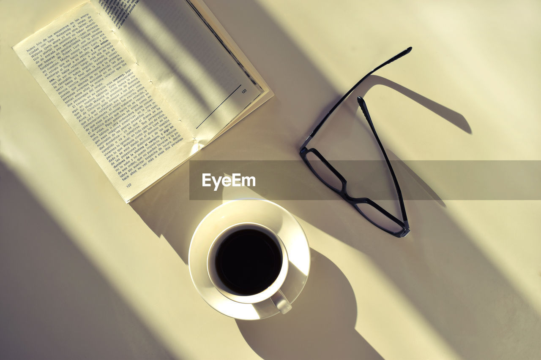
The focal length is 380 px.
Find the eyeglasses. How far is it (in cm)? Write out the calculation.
Location: (341, 181)
Edges: (338, 101), (385, 231)
Size in the image = √((385 − 338)² + (231 − 101)²) = 138 px
Physical size ≈ 14.3 cm
Distance from the camera = focal length × physical size ÷ size in the image = 380 × 14.3 ÷ 138 = 39.4 cm
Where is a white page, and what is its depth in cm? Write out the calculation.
Location: (106, 100)
Edges: (49, 23), (164, 174)
Size in the image = √((164 − 49)² + (174 − 23)²) = 190 px
Physical size ≈ 19.1 cm
Distance from the camera = focal length × physical size ÷ size in the image = 380 × 19.1 ÷ 190 = 38.2 cm
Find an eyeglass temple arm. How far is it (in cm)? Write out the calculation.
Location: (385, 155)
Edges: (359, 96), (409, 227)
Size in the image = √((409 − 359)² + (227 − 96)²) = 140 px
Physical size ≈ 14.2 cm
Distance from the camera = focal length × physical size ÷ size in the image = 380 × 14.2 ÷ 140 = 38.5 cm
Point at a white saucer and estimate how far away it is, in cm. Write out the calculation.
Location: (263, 218)
Edges: (194, 283), (300, 226)
Size in the image = √((300 − 194)² + (283 − 226)²) = 120 px
Physical size ≈ 11.4 cm
Distance from the camera = focal length × physical size ÷ size in the image = 380 × 11.4 ÷ 120 = 36.1 cm
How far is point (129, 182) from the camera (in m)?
0.382
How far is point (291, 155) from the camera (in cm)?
39.7
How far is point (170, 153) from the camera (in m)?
0.382
